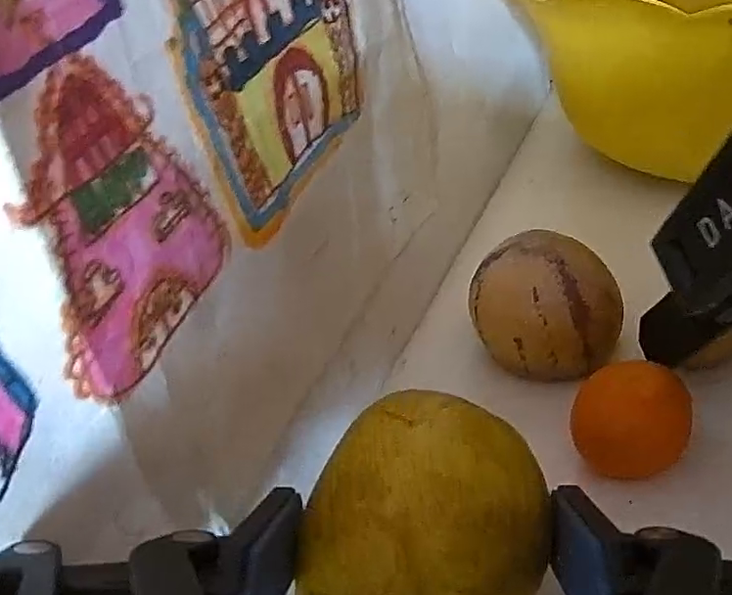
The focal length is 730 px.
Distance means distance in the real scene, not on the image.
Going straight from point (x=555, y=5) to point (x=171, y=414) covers 235 mm.
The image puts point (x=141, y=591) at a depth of 83 mm.
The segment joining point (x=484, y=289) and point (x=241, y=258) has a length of 92 mm.
